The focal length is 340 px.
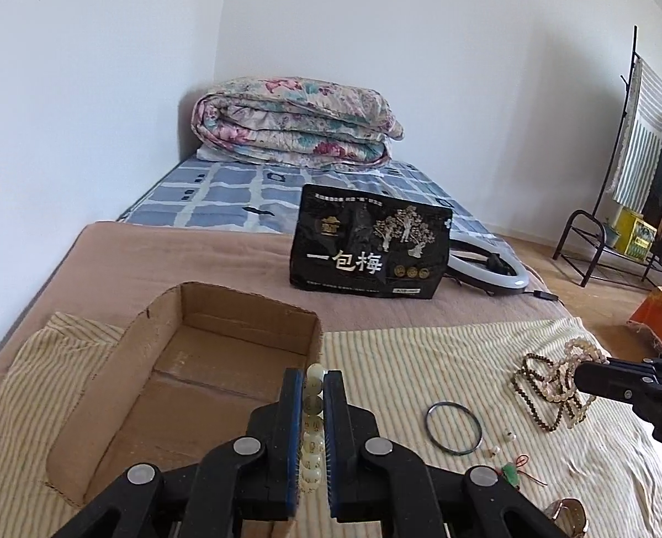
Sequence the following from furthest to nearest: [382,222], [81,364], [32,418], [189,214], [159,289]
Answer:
[189,214]
[382,222]
[159,289]
[81,364]
[32,418]

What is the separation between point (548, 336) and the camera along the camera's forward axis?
19.73 inches

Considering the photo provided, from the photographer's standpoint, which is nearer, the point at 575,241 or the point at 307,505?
the point at 307,505

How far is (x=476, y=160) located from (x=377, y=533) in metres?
1.899

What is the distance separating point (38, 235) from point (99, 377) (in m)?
0.314

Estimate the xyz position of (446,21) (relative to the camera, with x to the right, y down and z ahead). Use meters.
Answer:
(0.601, -1.259, 1.313)

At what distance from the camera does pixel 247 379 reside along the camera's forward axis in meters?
0.323

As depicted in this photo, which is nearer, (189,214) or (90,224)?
(90,224)

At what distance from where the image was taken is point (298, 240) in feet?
1.533

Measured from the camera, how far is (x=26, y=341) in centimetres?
27.4

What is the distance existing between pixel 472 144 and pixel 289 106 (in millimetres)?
1123

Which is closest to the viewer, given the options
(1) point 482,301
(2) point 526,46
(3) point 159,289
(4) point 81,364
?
(4) point 81,364

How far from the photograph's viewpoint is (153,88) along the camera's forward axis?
0.717 m

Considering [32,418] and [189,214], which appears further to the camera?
[189,214]

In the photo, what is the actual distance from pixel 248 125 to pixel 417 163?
98.3 cm

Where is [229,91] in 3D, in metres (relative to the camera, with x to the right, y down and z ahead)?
(-0.318, -0.583, 0.970)

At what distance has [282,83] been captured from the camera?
1.031 meters

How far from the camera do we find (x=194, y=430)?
0.259m

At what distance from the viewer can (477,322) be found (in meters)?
0.505

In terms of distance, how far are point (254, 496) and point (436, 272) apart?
0.483 meters

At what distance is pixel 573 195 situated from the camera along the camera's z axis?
1874mm

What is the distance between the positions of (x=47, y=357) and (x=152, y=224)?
1.302ft

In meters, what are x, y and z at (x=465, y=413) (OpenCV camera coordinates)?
(0.154, 0.159, 0.338)
